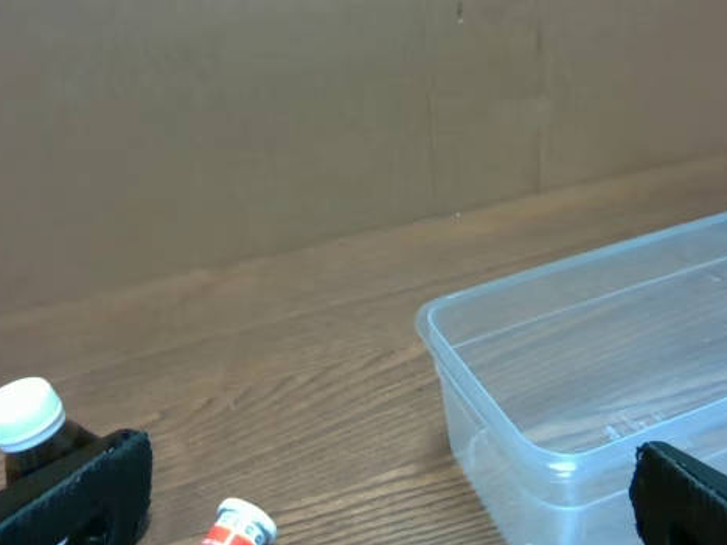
I need to move sideways to line up with the container at column 656, row 340, and the move is nineteen centimetres right.
To be level with the container at column 656, row 340, the gripper must still advance twenty-three centimetres.
